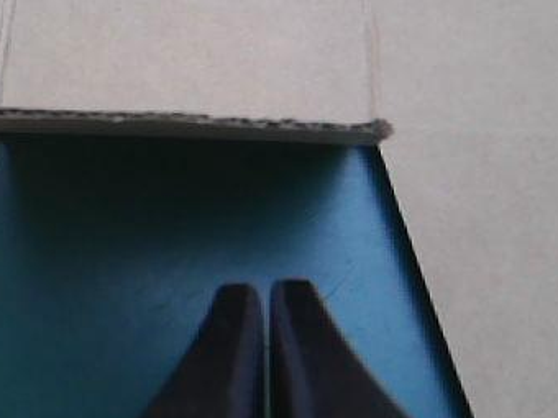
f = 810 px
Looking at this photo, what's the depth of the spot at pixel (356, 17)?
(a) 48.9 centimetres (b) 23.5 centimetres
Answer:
(b) 23.5 centimetres
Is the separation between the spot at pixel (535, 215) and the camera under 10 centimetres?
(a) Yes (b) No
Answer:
(b) No
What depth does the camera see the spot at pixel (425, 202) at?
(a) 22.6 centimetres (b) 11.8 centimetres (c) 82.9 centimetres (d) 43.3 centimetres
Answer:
(a) 22.6 centimetres
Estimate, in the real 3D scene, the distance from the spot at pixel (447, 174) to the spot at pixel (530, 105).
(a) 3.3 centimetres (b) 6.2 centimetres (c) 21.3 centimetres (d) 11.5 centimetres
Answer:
(a) 3.3 centimetres
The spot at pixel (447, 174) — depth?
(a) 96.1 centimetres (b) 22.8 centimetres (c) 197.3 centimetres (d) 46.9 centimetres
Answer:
(b) 22.8 centimetres
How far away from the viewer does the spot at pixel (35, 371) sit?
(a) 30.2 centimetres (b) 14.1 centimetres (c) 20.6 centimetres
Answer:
(c) 20.6 centimetres
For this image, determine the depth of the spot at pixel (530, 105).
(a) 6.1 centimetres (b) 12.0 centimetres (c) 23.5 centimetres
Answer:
(c) 23.5 centimetres
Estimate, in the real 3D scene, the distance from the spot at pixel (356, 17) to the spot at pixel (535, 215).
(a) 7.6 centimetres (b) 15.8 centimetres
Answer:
(a) 7.6 centimetres
